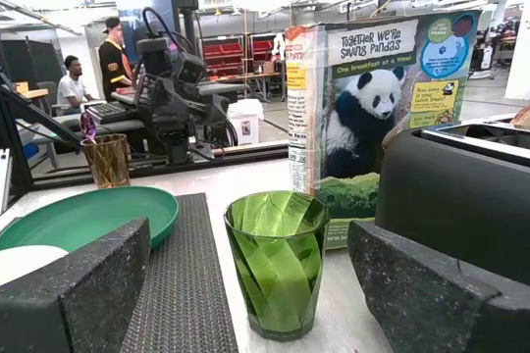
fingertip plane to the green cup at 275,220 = 19.8cm.
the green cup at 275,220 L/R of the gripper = Right.
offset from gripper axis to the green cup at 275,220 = 4.6cm right, then 10.1cm down.
